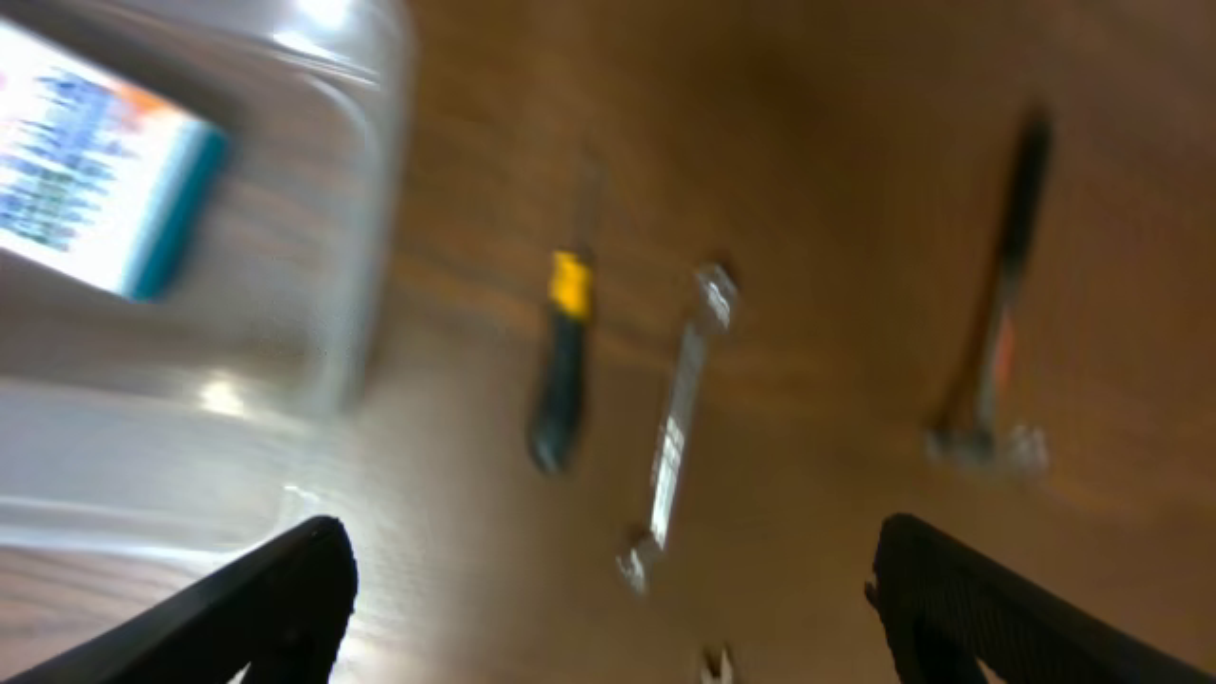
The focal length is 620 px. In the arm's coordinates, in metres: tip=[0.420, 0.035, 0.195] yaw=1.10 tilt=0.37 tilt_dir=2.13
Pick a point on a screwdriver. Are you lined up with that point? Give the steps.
Screwdriver: at (559, 409)
Going straight down, the gripper lands at: (519, 363)
Offset right in the image ≈ 0.018 m
Offset up in the image ≈ -0.019 m
Image right, in the arm's axes = (cos(yaw), sin(yaw)) = (cos(1.10), sin(1.10)) = (0.454, 0.891)
Image up, in the arm's axes = (-sin(yaw), cos(yaw)) = (-0.891, 0.454)
Move = offset right × image right + offset up × image up = 0.018 × (0.454, 0.891) + (-0.019) × (-0.891, 0.454) = (0.025, 0.007) m
Target = tip + move = (0.420, 0.035) + (0.025, 0.007) = (0.445, 0.042) m
Distance to move = √(0.025² + 0.007²) = 0.026 m
Lined up (within 0.02 m)? 0.026 ≥ 0.02, so no
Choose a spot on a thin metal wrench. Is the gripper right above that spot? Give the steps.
Thin metal wrench: at (715, 285)
Going straight down, the gripper lands at: (519, 363)
Offset right in the image ≈ 0.097 m
Offset up in the image ≈ 0.038 m
Image right, in the arm's axes = (cos(yaw), sin(yaw)) = (cos(1.10), sin(1.10)) = (0.454, 0.891)
Image up, in the arm's axes = (-sin(yaw), cos(yaw)) = (-0.891, 0.454)
Move = offset right × image right + offset up × image up = 0.097 × (0.454, 0.891) + 0.038 × (-0.891, 0.454) = (0.010, 0.104) m
Target = tip + move = (0.420, 0.035) + (0.010, 0.104) = (0.430, 0.139) m
Distance to move = √(0.010² + 0.104²) = 0.104 m
Lined up (within 0.02 m)? 0.104 ≥ 0.02, so no
